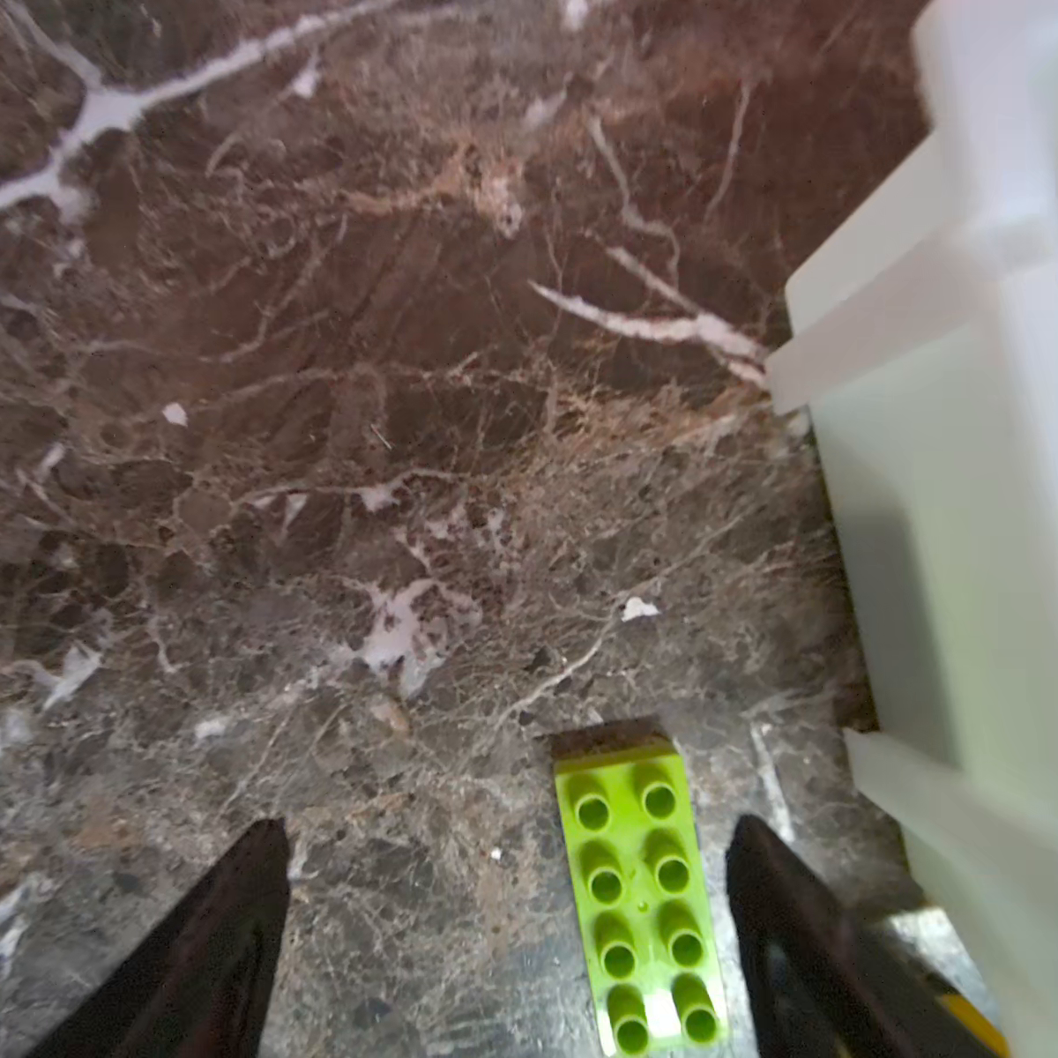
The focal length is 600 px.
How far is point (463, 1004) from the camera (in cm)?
15.4
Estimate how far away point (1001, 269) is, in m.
0.080
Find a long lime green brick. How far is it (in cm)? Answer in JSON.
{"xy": [638, 883], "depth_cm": 14.4}
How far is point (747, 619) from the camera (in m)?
0.154
